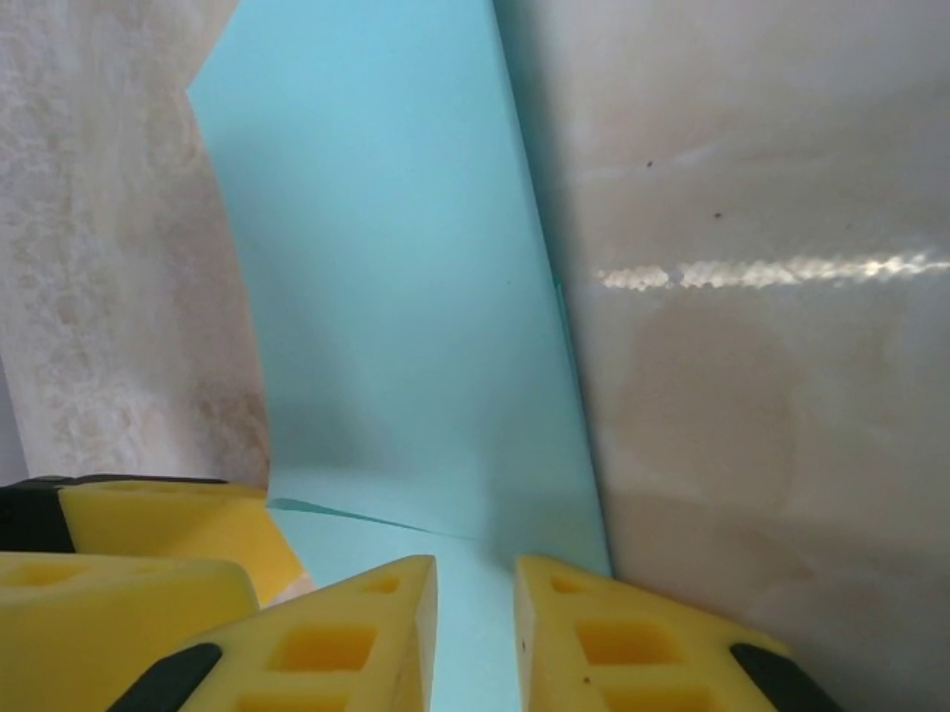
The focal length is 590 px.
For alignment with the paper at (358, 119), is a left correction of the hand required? Yes.
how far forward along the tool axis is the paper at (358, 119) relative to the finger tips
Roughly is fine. 4 centimeters.
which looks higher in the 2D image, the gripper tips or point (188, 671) The gripper tips.
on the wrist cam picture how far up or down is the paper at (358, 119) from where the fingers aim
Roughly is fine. 7 centimeters up.
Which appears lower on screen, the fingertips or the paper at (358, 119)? The fingertips.
